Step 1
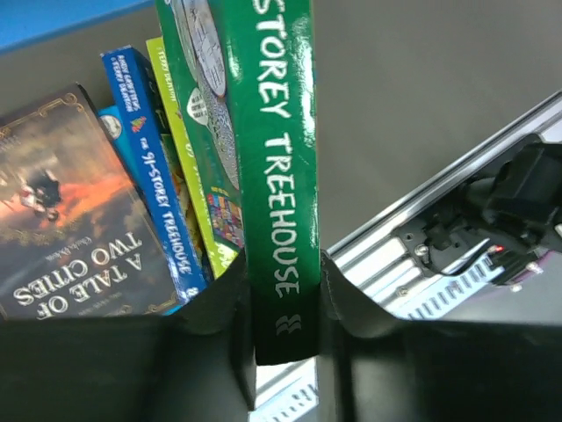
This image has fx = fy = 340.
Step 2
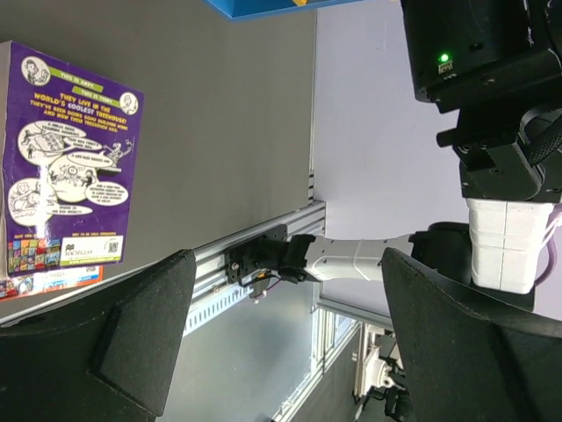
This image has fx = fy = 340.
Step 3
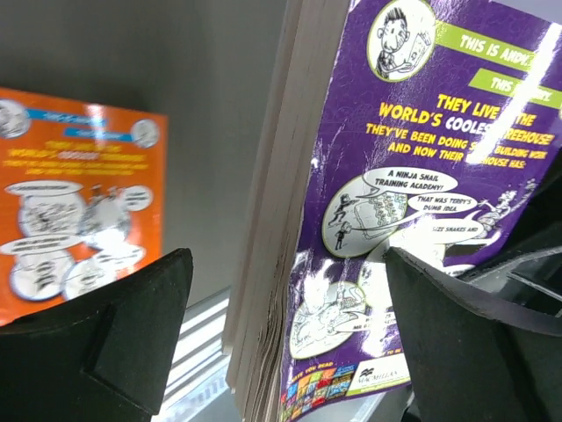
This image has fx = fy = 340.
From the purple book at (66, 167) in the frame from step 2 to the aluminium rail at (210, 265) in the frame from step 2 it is 0.31 m.
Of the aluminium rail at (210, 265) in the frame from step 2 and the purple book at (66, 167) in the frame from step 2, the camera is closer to the purple book.
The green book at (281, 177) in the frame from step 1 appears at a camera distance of 0.09 m.
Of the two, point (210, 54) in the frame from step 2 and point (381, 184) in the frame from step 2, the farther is point (381, 184) in the frame from step 2.
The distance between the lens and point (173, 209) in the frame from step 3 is 0.34 m.
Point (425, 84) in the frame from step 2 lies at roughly 0.18 m from the camera.
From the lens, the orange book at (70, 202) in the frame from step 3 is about 0.24 m away.
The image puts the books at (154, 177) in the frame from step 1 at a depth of 0.25 m.
